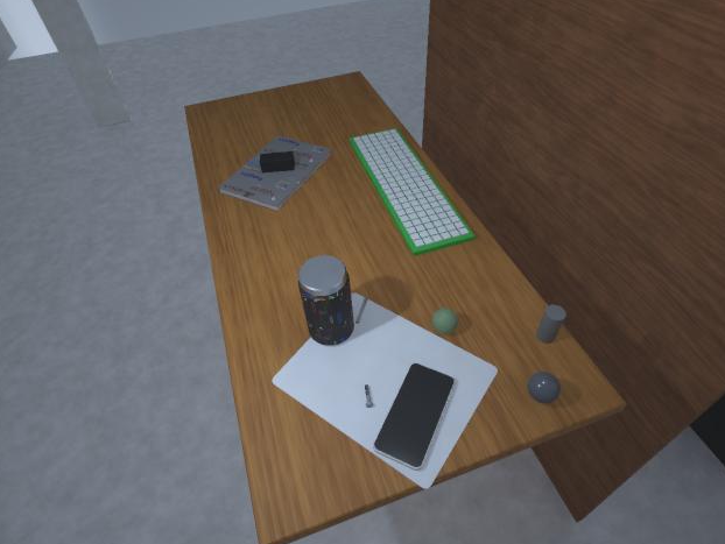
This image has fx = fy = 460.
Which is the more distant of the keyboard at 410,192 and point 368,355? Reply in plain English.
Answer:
Of the pair the keyboard at 410,192 and point 368,355, the one farther out is the keyboard at 410,192.
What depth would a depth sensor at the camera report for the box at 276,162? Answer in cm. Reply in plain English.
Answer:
Measured from the camera, the box at 276,162 is 105.5 cm away.
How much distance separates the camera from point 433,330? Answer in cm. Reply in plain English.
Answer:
Seen from the camera, point 433,330 lies at a depth of 76.9 cm.
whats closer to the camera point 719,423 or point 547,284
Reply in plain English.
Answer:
For point 719,423 versus point 547,284, closer to the camera is point 547,284.
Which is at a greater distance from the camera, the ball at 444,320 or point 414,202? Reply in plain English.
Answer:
Between the ball at 444,320 and point 414,202, the one lying at greater depth is point 414,202.
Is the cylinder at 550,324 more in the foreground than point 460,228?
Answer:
Yes
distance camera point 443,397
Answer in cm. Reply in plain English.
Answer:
In this image, the depth of point 443,397 is roughly 67.6 cm.
